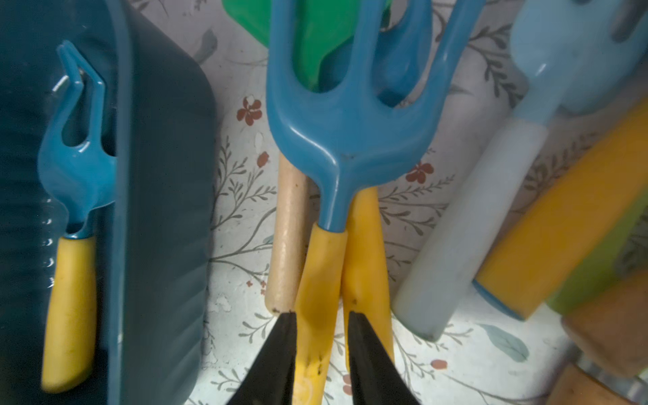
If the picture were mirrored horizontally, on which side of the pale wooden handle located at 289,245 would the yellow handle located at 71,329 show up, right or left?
right
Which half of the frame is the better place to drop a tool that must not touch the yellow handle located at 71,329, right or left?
right
